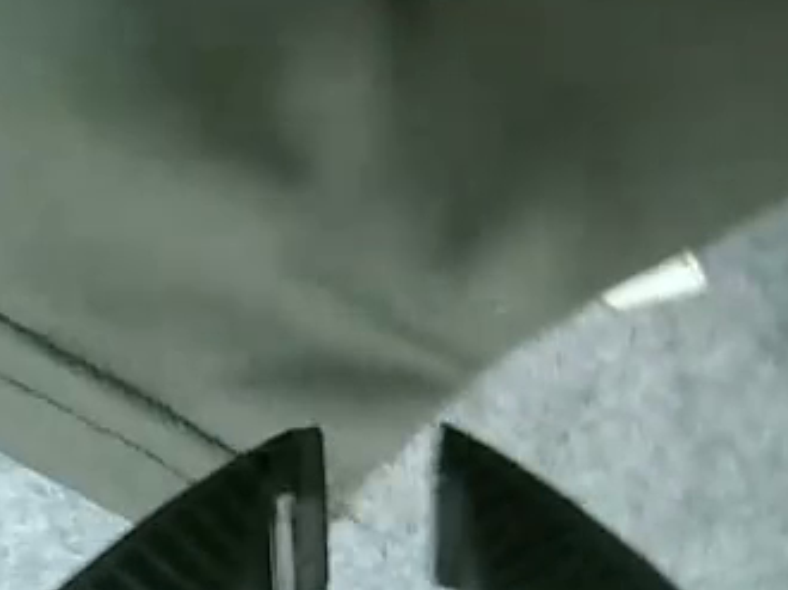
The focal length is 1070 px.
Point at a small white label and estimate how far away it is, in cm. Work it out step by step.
Location: (653, 285)
Endpoints: (603, 296), (702, 271)
Size in pixels = √((702 − 603)² + (296 − 271)²) = 102 px
Physical size ≈ 1.7 cm
Distance from the camera = focal length × physical size / size in pixels = 1070 × 1.7 / 102 = 17.8 cm
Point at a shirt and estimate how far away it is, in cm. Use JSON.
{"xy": [345, 63], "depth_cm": 15.1}
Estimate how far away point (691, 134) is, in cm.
16.1
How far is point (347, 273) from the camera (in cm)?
16.4
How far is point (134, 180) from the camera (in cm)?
15.4
